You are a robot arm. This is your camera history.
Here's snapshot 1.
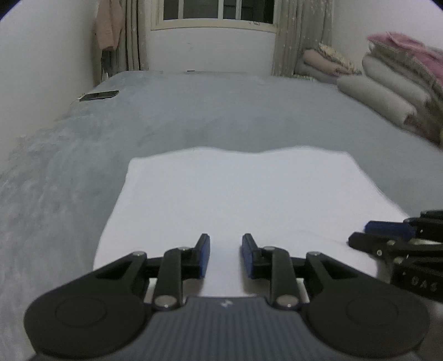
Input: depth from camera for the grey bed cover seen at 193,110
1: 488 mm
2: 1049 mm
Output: 1
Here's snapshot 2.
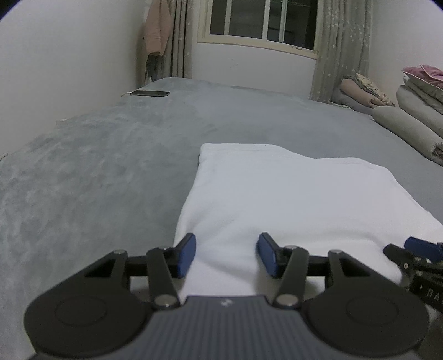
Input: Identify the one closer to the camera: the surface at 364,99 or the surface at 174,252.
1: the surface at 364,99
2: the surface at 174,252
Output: 2
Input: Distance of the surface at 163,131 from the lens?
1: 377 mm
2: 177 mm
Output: 1
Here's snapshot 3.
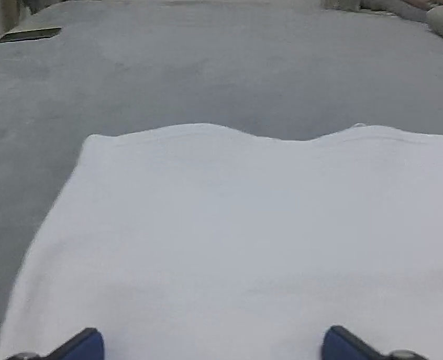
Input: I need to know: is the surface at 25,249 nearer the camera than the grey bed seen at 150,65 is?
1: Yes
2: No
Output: 1
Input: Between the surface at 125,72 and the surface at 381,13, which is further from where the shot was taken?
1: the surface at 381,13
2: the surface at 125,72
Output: 1
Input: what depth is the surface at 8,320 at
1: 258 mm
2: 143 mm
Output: 2
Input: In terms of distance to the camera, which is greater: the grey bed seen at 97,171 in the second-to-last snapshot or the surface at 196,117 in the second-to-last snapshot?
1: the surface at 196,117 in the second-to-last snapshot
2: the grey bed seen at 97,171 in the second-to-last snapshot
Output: 1
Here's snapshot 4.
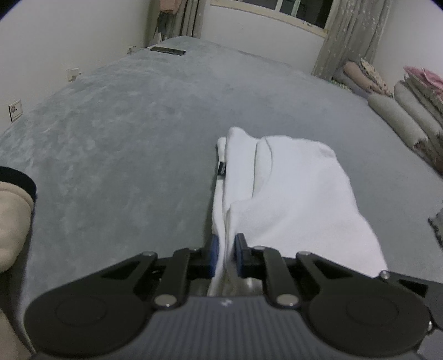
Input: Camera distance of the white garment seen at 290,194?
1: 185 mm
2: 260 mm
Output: 1
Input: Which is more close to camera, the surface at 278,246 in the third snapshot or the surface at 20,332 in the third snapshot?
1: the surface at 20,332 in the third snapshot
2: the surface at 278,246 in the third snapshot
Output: 1
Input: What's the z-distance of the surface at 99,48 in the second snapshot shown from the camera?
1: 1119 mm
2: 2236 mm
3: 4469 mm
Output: 1
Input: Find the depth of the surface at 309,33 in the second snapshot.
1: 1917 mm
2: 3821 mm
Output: 1
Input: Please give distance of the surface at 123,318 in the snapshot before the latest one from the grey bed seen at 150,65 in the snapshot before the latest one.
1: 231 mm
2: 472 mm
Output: 2
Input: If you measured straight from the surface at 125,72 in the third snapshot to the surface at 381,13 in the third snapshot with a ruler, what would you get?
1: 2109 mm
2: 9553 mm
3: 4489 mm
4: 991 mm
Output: 1
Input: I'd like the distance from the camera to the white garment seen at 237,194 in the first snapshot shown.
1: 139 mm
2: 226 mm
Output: 2
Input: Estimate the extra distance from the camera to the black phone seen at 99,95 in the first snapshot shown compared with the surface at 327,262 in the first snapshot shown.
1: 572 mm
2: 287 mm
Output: 1
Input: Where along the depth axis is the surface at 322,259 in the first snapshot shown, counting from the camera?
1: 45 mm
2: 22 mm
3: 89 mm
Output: 3
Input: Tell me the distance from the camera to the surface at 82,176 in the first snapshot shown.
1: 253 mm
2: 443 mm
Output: 1
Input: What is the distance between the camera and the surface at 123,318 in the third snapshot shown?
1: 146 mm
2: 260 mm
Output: 1
